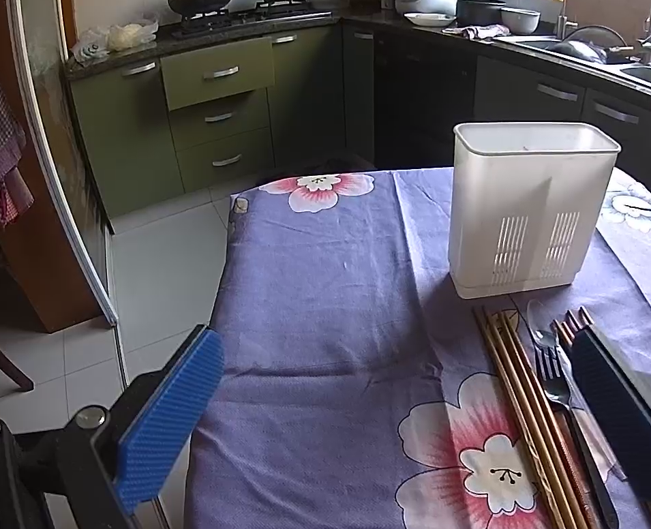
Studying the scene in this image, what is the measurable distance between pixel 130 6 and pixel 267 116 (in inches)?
38.23

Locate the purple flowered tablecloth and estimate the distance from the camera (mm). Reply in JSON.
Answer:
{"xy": [332, 324], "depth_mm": 382}

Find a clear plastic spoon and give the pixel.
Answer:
[540, 318]

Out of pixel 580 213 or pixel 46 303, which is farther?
pixel 46 303

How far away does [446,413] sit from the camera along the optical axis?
0.975 feet

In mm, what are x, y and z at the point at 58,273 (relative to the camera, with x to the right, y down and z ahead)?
(-924, 58, 1231)

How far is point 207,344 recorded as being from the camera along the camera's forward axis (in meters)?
0.113

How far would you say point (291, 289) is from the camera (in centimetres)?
42.6

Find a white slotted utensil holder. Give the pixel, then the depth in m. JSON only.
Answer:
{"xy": [532, 208], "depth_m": 0.317}

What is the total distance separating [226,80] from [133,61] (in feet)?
1.343

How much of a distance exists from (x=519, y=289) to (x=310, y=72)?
170.7 centimetres

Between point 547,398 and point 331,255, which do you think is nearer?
point 547,398

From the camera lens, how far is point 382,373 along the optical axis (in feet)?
1.094

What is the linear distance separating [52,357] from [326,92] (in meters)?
1.675

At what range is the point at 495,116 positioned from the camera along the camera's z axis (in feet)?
3.806

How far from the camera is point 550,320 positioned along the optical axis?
1.156 ft

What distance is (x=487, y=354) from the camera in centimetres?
33.5

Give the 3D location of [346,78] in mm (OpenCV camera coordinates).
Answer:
(83, -884, 1871)

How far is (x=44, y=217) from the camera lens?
1103 mm

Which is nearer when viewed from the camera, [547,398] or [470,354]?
[547,398]

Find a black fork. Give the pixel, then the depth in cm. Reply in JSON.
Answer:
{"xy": [560, 394], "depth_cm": 28.9}
